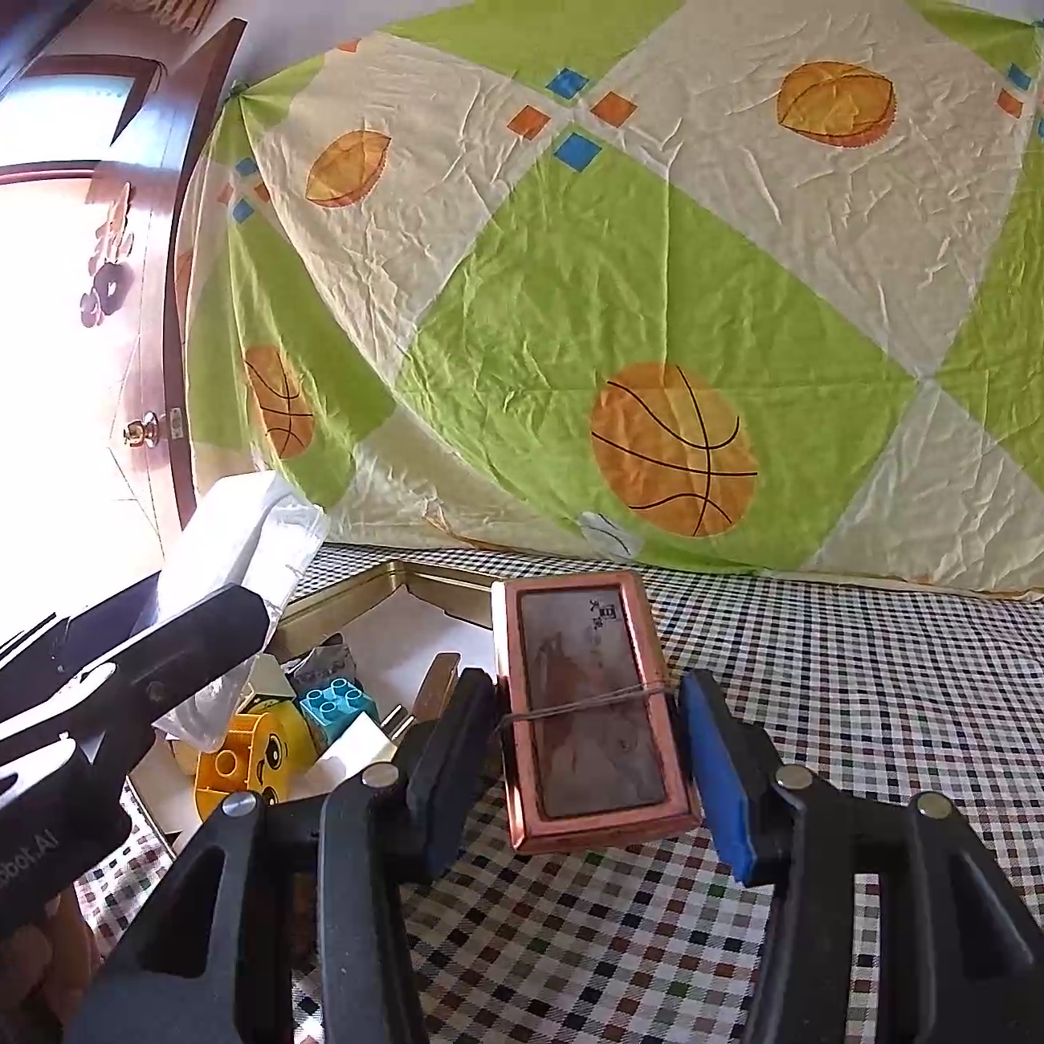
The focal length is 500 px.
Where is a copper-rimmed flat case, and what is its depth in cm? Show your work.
Pixel: (596, 712)
Edge pixels: (505, 718), (672, 704)
Apparent size = sqrt((672 - 505)^2 + (718 - 704)^2) = 168 px
Physical size ≈ 3.9 cm
Distance = focal length * physical size / apparent size = 500 * 3.9 / 168 = 11.6 cm
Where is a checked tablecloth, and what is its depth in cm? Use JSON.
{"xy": [937, 724], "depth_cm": 23.7}
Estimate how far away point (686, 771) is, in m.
0.10
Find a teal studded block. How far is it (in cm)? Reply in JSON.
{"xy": [336, 699], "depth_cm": 22.2}
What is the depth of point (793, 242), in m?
0.35
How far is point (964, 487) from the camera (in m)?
0.36
